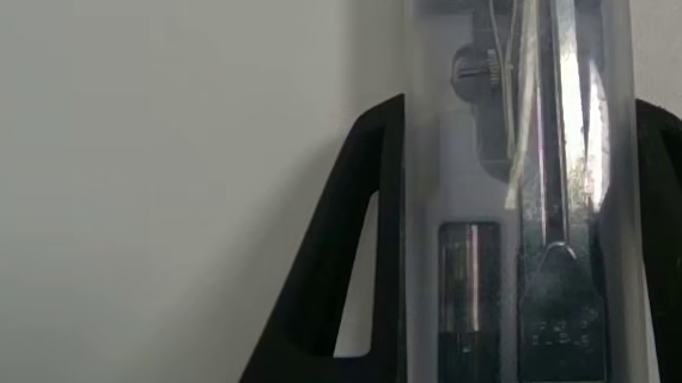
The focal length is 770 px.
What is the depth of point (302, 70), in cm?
14.7
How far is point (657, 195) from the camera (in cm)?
10.3
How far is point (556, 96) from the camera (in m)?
0.11
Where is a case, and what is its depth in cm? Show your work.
Location: (522, 257)
Opposite edges: (406, 137), (635, 132)
Size in pixels = √((635 - 406)² + (137 - 132)²) = 229 px
Actual size ≈ 3.4 cm
Depth = focal length · actual size / size in pixels = 770 · 3.4 / 229 = 11.4 cm
